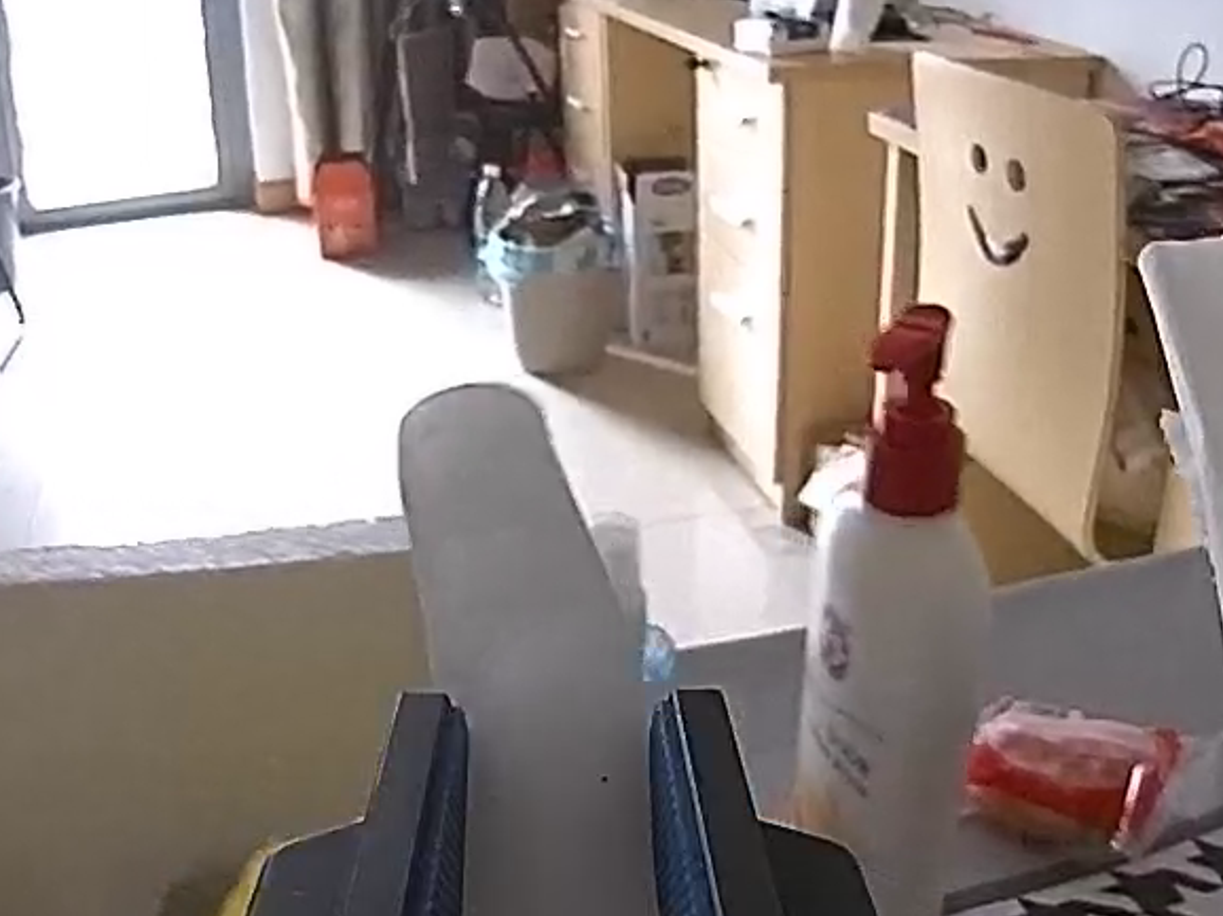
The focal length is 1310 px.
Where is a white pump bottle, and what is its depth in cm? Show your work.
Position in the image: (896, 616)
Endpoints: (810, 616), (988, 627)
Apparent span = sqrt((988 - 810)^2 + (627 - 616)^2) = 178 px
Physical span: about 4.8 cm
Depth = focal length * physical span / apparent span = 1310 * 4.8 / 178 = 35.3 cm
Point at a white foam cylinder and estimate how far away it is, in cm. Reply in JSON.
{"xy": [525, 595], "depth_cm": 13.8}
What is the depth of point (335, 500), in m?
2.174
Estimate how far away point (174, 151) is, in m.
3.677
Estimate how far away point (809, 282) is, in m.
1.868
